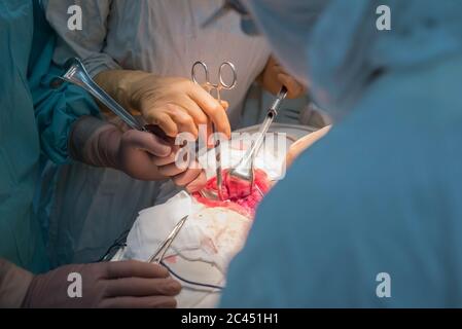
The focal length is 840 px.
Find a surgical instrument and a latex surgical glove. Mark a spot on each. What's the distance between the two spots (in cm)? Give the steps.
Surgical instrument: pixel (218, 93), depth ≈ 125.4 cm
Latex surgical glove: pixel (103, 287), depth ≈ 102.3 cm
Difference across the image ≈ 29.1 cm
Depth difference = 125.4 - 102.3 = 23.1 cm
Total distance = √(difference across the image² + depth difference²) = √(29.1² + 23.1²) = 37.2 cm
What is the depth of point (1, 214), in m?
1.139
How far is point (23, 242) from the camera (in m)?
1.197
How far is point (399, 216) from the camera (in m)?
0.670
